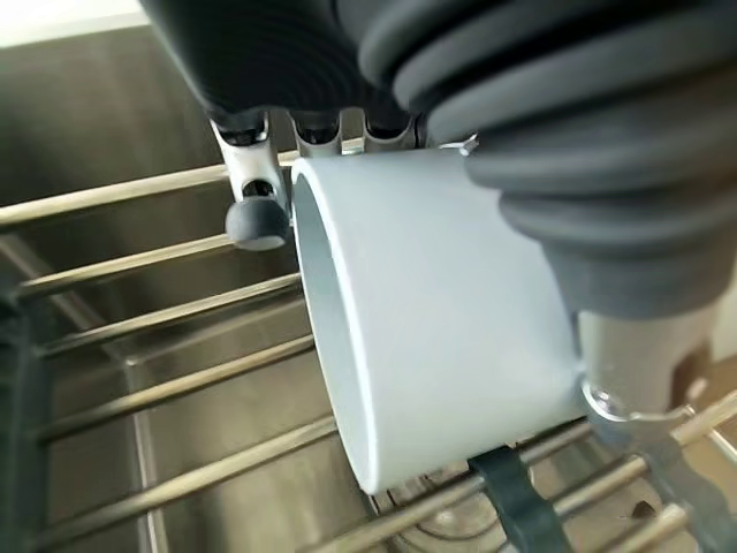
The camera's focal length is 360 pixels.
Operator: Compute the depth of the point at column 363, row 287 in camera coordinates. Round it.
Robot: 3 inches
Operator: is the point at column 242, row 95 further away than 1.5 inches from cam
Robot: yes
Operator: How far is the point at column 359, row 190 from me, looking through this camera? Round it.
Robot: 3 inches
Operator: What's the camera's distance to the point at column 552, row 537? Round it.
Robot: 4 inches
Operator: What is the depth value of the point at column 362, row 166? Round it.
Robot: 4 inches
Operator: checking depth order, the point at column 228, row 154 or the point at column 711, row 128 nearer the camera?
Robot: the point at column 711, row 128
